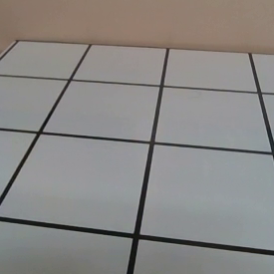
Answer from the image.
Q1. how far away is the spot at pixel (x=209, y=53) from the camera in this shot
A1. Approx. 48.3 cm.

Q2. how far the spot at pixel (x=121, y=12) from the spot at pixel (x=173, y=65)
A2. Approx. 9.6 cm.

Q3. I'm checking: the peach-coloured wall at (x=253, y=5) further than 90 cm from the camera?
A3. No.

